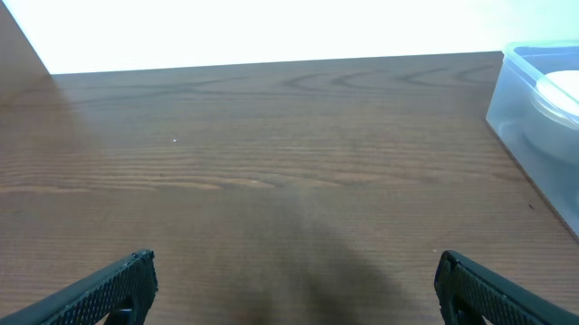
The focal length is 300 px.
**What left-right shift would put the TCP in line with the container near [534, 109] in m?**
0.237 to the right

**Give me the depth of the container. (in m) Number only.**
0.284

